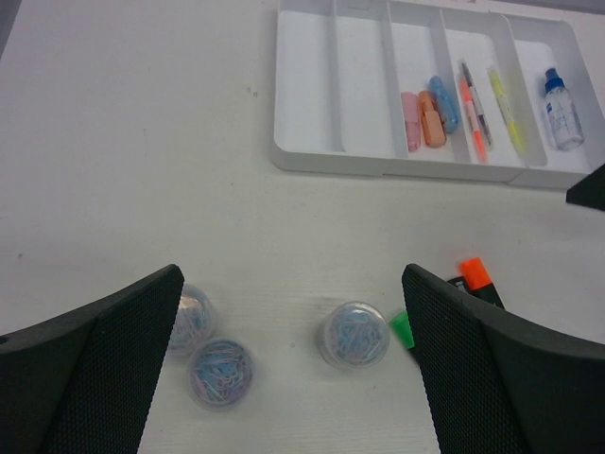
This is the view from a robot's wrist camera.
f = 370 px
<question>Say how far the spot at pixel (193, 329) is from the spot at pixel (301, 237). (Unit: metres)</question>
<answer>roughly 0.152m</answer>
<question>What's the spatial distance between the spot at pixel (3, 328) and the spot at pixel (463, 117)? (Unit: metres)</question>
<answer>Straight line: 0.575m.</answer>
<question>Let me check the distance from the spot at pixel (373, 94) to the spot at pixel (401, 215). (Unit: metres)</question>
<answer>I'd say 0.175m.</answer>
<question>Estimate the distance from the camera to the spot at pixel (3, 328). (Unit: metres)</question>
<answer>Estimated at 0.337m.</answer>
